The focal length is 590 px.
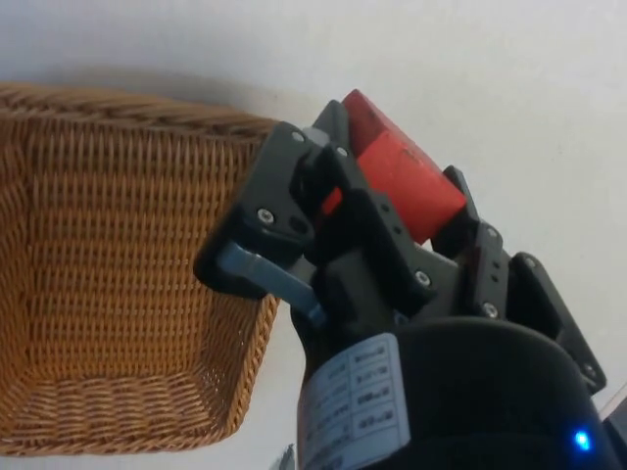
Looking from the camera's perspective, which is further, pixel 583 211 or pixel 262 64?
pixel 583 211

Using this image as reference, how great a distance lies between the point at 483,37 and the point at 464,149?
8.2cm

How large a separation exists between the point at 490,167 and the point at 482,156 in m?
0.01

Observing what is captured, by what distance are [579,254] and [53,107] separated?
447 mm

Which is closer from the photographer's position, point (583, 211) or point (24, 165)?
point (24, 165)

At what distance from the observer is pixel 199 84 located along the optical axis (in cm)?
34.7

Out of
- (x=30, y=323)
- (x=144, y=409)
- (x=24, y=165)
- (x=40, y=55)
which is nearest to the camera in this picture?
(x=40, y=55)

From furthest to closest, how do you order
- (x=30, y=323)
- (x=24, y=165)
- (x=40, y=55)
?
(x=30, y=323) → (x=24, y=165) → (x=40, y=55)

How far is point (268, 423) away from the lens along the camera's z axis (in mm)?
596

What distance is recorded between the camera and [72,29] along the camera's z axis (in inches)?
12.27

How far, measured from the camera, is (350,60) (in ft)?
1.19

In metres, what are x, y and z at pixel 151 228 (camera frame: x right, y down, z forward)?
(-0.107, -0.011, 0.391)

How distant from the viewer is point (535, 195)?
0.48 metres

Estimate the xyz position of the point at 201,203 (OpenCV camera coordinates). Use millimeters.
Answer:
(-74, -28, 388)

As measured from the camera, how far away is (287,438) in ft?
2.04

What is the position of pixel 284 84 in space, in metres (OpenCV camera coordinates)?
(-0.019, -0.097, 0.361)

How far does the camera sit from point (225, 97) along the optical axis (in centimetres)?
35.6

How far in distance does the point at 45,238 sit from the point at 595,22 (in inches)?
14.89

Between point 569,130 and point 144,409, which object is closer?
point 569,130

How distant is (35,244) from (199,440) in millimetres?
200

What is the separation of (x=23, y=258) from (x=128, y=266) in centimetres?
6.5

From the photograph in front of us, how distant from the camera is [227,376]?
0.46 meters

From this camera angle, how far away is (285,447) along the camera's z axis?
634 millimetres
